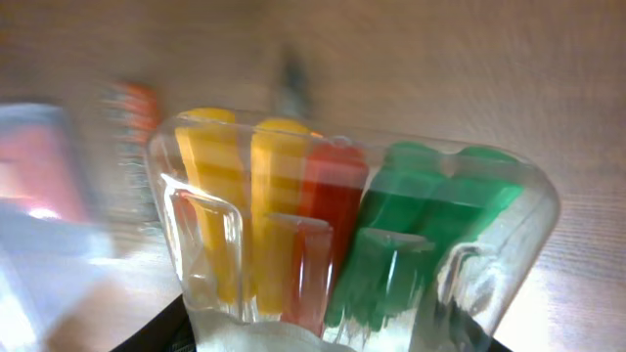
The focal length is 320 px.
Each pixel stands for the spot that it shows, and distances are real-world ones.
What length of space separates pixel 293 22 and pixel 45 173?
27.2 centimetres

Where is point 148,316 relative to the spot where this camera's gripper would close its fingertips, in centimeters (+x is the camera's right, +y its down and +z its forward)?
(-17.7, 12.0, 24.9)

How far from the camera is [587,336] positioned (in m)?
0.243

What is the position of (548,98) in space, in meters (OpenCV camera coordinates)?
(0.141, -0.045, 0.187)

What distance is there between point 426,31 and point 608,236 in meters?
0.183

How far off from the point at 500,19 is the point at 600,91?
7.1 cm

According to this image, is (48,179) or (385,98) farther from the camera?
(48,179)

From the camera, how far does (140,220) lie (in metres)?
0.291

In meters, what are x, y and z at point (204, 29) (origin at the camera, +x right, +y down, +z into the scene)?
(-0.071, -0.098, 0.212)

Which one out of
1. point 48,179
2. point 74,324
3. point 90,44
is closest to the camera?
point 90,44

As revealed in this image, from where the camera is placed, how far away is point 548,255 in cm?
22.5

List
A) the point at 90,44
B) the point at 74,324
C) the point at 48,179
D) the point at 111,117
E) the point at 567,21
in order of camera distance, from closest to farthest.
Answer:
the point at 567,21 → the point at 90,44 → the point at 111,117 → the point at 48,179 → the point at 74,324

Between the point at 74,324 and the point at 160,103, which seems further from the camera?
the point at 74,324

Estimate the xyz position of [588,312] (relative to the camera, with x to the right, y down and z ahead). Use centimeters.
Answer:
(20.8, 10.3, 23.5)

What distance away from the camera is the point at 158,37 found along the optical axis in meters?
0.221

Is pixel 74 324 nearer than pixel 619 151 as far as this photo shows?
No

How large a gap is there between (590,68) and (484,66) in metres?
0.055

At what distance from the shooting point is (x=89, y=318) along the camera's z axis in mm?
368

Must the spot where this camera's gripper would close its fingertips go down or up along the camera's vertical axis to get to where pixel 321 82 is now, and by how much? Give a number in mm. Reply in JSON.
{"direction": "up", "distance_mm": 96}

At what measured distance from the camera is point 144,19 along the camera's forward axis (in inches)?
8.58

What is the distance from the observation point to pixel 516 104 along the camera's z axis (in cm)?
19.1

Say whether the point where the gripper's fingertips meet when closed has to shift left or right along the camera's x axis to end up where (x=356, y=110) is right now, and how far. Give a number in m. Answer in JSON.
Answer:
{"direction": "right", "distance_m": 0.031}

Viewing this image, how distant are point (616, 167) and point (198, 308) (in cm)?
24.9

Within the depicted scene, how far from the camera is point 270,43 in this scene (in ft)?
0.681

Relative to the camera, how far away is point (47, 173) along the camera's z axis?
0.292 metres

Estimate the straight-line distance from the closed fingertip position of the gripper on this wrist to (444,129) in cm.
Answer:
15.5

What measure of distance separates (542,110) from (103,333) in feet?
1.594
